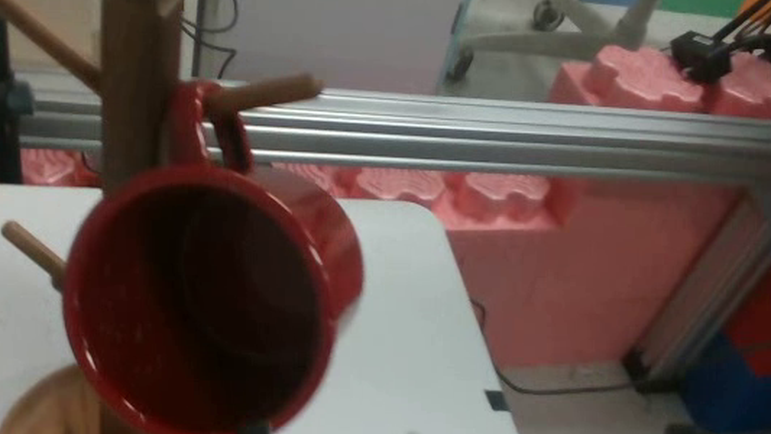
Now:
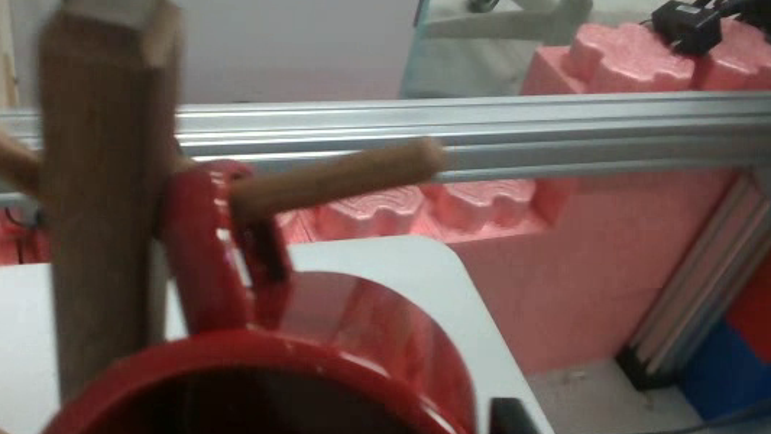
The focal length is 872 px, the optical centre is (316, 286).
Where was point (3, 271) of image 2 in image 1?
[74, 189]
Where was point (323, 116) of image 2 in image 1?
[355, 102]
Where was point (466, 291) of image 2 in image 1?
[443, 249]
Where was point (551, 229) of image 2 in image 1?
[560, 228]
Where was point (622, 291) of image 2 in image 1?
[628, 295]
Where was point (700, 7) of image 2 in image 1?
[716, 40]
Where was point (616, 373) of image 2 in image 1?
[621, 376]
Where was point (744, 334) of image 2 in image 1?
[739, 347]
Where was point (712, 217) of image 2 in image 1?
[716, 234]
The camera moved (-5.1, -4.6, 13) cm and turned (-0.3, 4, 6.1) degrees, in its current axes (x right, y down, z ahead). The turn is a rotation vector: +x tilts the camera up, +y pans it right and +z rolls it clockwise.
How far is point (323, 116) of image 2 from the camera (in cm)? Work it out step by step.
In image 1: (355, 102)
Lens distortion: small
Corrected for the turn = (355, 102) rotated by (0.3, -4, -6.1) degrees = (274, 97)
Parallax in x = 274 - 323 = -49 px
Pixels from centre = 274 - 316 = -42 px
Depth = (focal length · move right - pixels from centre · move ahead) / parallax = (872 · (-5.1) - (-42) · 13) / (-49) = (-4447.2 - (-546)) / (-49) = -3901.2 / (-49) = 79.6 cm
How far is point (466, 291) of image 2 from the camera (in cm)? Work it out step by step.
In image 1: (443, 249)
Lens distortion: small
Corrected for the turn = (443, 249) rotated by (0.3, -4, -6.1) degrees = (377, 235)
Parallax in x = 377 - 466 = -89 px
Pixels from centre = 377 - 316 = 61 px
Depth = (focal length · move right - pixels from centre · move ahead) / parallax = (872 · (-5.1) - 61 · 13) / (-89) = (-4447.2 - 793) / (-89) = -5240.2 / (-89) = 58.9 cm
